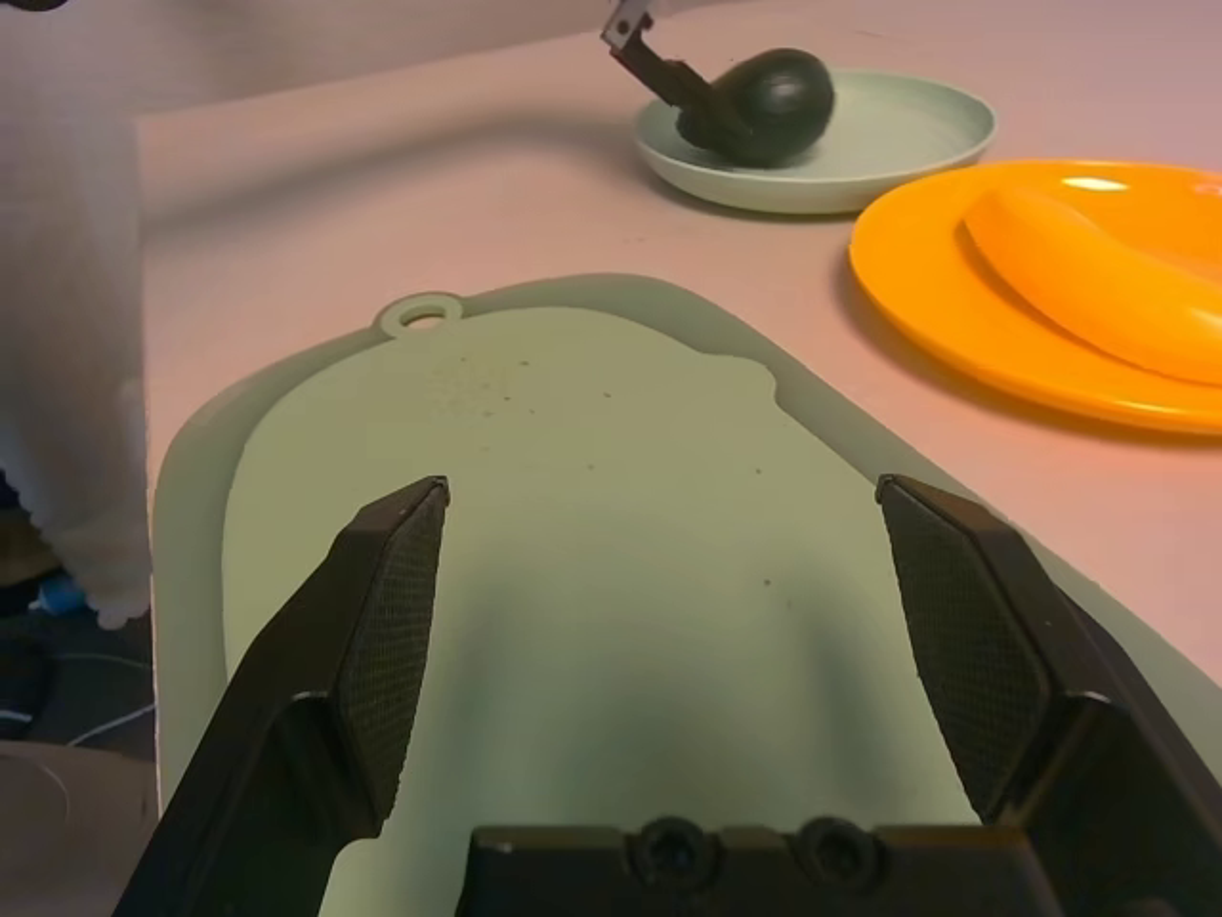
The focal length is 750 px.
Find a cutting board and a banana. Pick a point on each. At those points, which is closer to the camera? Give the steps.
Cutting board: pixel (669, 629), depth ≈ 18.8 cm
Banana: pixel (1152, 314), depth ≈ 24.9 cm
Depths: 18.8 < 24.9
Closer: cutting board
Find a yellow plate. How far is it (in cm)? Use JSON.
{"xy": [919, 266], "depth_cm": 29.8}
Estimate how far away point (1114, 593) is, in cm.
18.8
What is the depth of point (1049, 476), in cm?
22.1
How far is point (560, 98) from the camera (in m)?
0.528
